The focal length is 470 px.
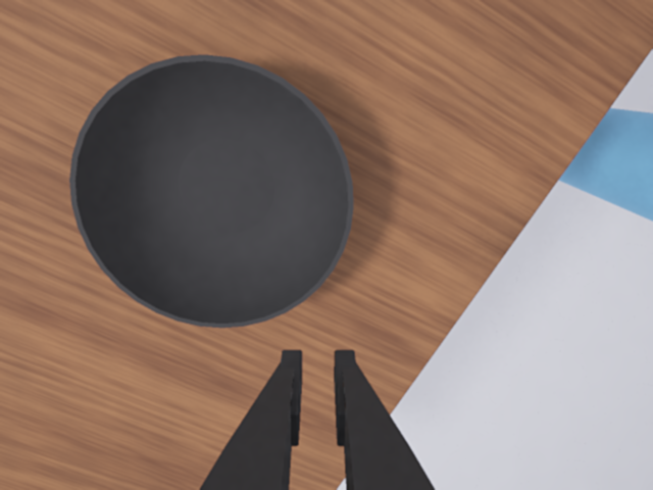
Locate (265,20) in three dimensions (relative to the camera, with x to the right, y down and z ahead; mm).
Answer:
(-35, -130, 273)

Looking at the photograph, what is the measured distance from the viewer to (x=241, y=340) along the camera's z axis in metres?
0.346

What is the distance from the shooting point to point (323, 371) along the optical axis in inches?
14.07

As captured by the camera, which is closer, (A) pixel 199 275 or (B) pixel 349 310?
(A) pixel 199 275

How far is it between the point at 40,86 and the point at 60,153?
1.58 inches

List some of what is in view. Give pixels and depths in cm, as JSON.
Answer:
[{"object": "bowl", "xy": [211, 191], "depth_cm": 30.2}]

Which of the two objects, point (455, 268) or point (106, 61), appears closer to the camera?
point (106, 61)

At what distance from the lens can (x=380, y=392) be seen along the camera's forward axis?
1.201ft

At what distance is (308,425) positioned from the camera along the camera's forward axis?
37.5 centimetres

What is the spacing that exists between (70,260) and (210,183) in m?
0.113

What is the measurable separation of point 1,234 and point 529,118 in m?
0.351

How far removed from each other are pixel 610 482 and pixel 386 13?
1889mm

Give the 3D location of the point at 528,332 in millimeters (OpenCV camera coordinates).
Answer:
(596, 258, 1393)

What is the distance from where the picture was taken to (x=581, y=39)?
0.928 feet

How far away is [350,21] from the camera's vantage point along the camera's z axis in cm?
27.5

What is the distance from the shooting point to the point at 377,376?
36.1 cm

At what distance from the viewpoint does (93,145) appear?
0.258 metres

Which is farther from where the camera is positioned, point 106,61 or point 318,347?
point 318,347
